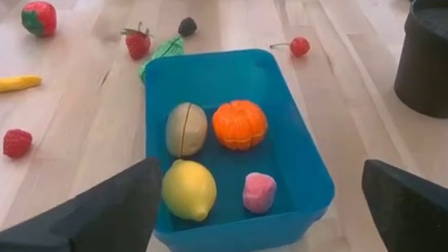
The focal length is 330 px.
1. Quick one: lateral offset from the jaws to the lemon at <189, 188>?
Left 4.3 centimetres.
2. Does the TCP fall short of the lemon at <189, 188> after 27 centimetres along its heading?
No.
